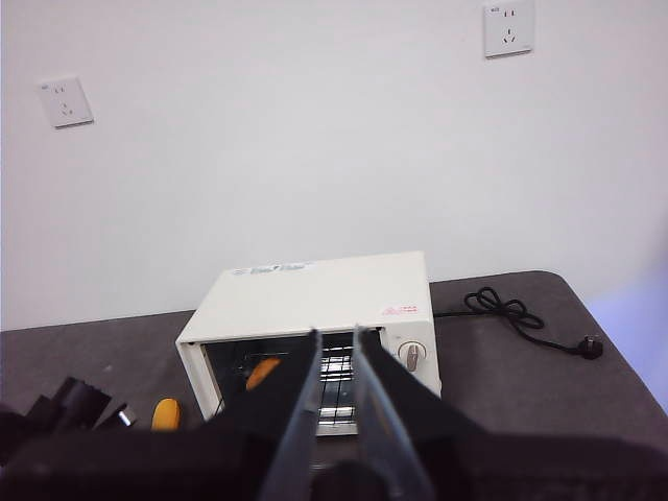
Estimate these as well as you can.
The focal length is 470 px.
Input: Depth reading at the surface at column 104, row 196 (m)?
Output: 1.033 m
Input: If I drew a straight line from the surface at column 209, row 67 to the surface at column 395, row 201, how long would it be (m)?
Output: 0.459 m
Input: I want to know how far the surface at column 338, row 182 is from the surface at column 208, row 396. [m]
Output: 0.506 m
